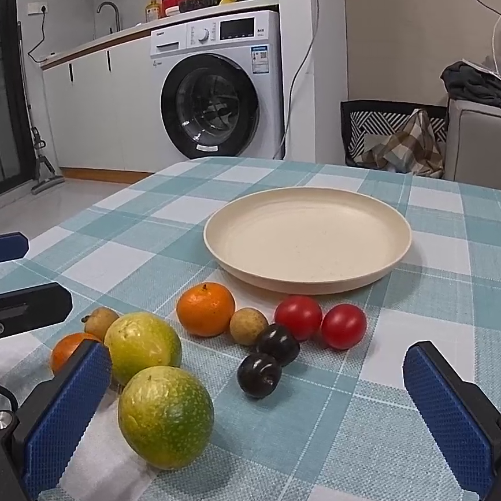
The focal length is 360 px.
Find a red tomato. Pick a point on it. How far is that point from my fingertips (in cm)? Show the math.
Where the fingertips would meet: at (260, 344), depth ~ 12.9 cm
Red tomato: at (300, 312), depth ~ 22.2 cm
Ahead = object depth - fingertip depth = 22.2 - 12.9 = 9.3 cm
Right of the fingertips ~ 2.6 cm
Down from the fingertips ~ 0.5 cm
Straight-line distance = sqrt(ahead**2 + right**2 + down**2) = sqrt(9.3**2 + 2.6**2 + 0.5**2) = 9.7 cm
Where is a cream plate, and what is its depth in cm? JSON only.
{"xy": [297, 240], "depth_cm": 35.1}
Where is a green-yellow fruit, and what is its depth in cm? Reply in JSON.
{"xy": [165, 407], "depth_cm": 13.9}
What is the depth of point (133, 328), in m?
0.185
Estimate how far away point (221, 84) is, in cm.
149.5
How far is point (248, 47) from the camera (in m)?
1.187
